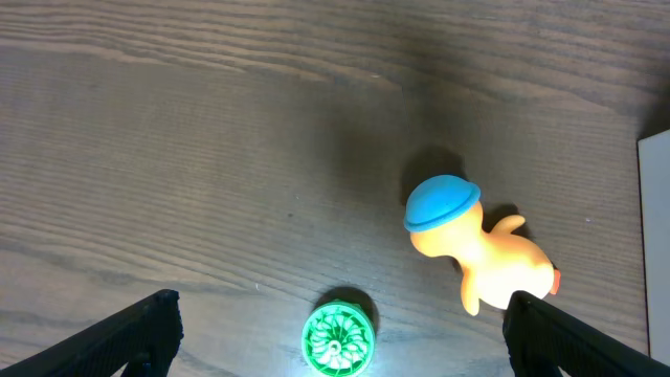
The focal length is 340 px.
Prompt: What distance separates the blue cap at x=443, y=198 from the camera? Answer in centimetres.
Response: 21.3 centimetres

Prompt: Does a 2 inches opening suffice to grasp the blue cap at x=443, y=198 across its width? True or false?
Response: true

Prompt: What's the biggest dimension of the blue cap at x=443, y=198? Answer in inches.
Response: 1.9 inches

